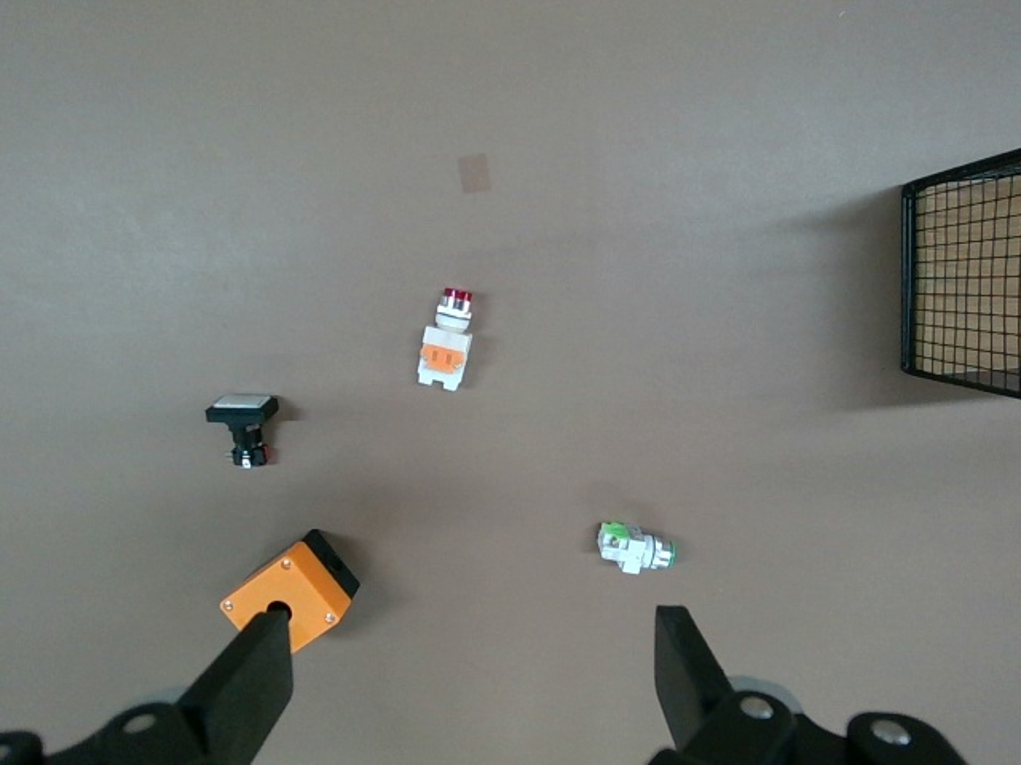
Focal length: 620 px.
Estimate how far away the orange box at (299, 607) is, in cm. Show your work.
Physical span ~ 7.3 cm
Edge pixels: (266, 565), (320, 635)
Span in pixels = sqrt((320 - 266)**2 + (635 - 565)**2) = 88 px
Depth = focal length * physical span / span in pixels = 620 * 7.3 / 88 = 51.4 cm
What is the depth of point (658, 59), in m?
0.485
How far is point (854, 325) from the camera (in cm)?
51.7
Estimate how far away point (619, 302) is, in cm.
52.0
